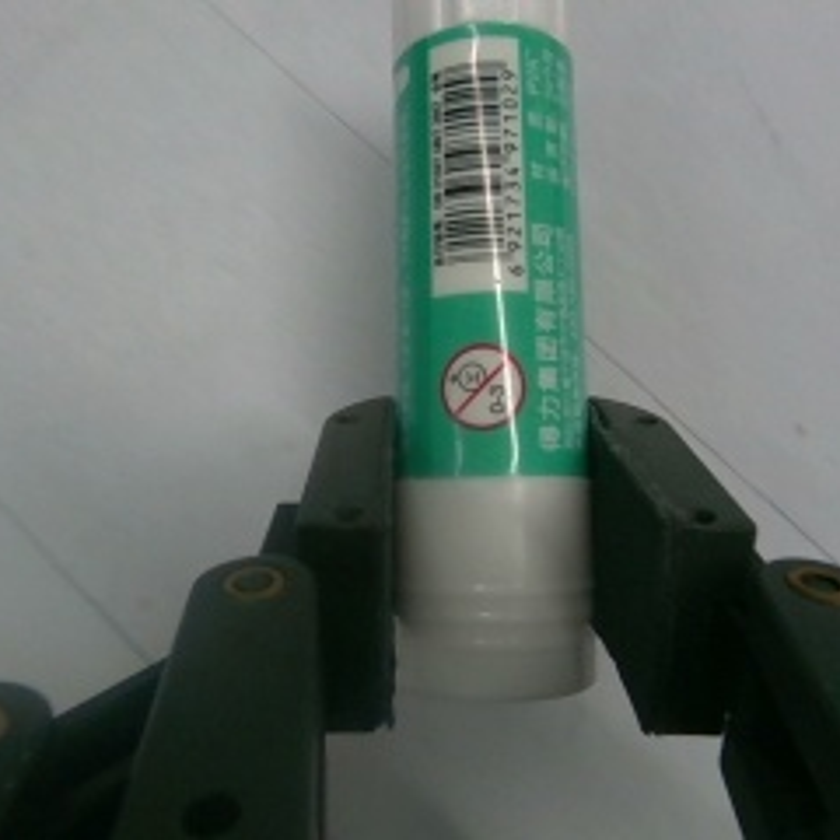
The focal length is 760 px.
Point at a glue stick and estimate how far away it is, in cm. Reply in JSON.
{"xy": [491, 397], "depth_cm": 8.7}
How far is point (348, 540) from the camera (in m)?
0.072
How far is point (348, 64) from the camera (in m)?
0.149
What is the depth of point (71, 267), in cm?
14.1
